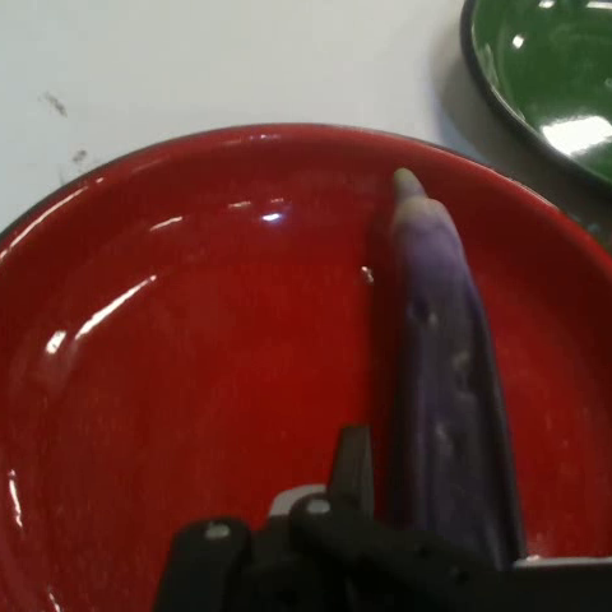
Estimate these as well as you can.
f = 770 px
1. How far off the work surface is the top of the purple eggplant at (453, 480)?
37 mm
